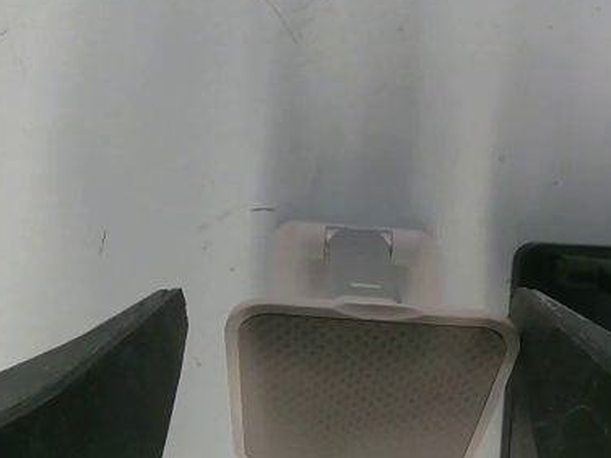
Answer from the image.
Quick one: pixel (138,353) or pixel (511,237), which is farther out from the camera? pixel (511,237)
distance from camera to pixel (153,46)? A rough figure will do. 256 mm
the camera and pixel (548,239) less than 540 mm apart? yep
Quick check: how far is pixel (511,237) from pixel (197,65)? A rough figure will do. 144 mm
